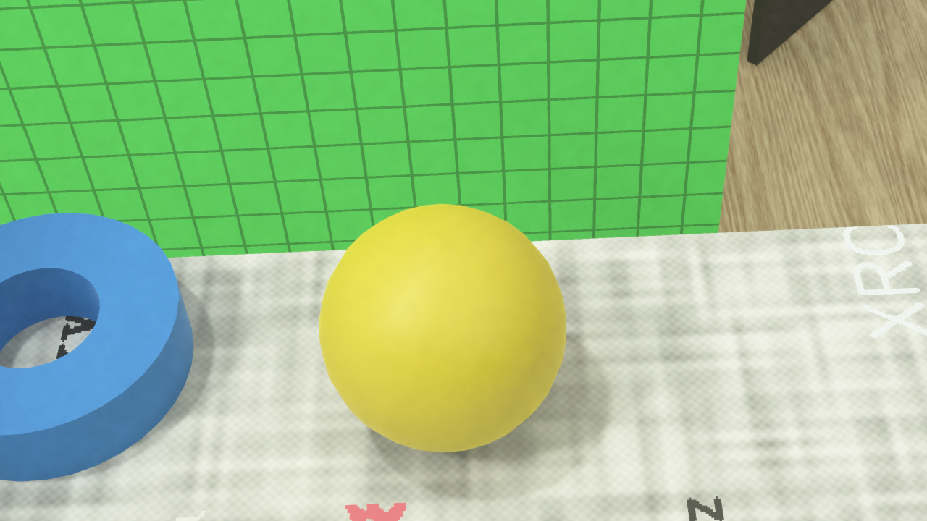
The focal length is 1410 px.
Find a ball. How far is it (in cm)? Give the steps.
Position in the image: (442, 328)
Endpoints: (442, 204), (442, 451)
Size in the image = 451 - 204 = 247 px
True size ≈ 5.5 cm
Depth = focal length * true size / size in the image = 1410 * 5.5 / 247 = 31.4 cm
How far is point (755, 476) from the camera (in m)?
0.33
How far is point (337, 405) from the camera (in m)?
0.35
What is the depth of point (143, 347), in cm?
33.7
